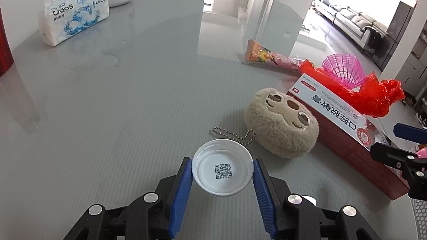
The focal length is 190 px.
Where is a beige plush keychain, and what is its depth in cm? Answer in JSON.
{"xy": [281, 121], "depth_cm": 15.5}
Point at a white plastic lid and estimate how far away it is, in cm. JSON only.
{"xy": [221, 171], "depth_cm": 12.2}
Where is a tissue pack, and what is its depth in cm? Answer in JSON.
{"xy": [74, 12], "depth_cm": 24.7}
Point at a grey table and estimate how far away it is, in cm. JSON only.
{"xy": [99, 108], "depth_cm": 17.7}
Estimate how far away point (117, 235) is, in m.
0.060
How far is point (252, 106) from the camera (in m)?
0.171
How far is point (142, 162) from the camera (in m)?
0.150
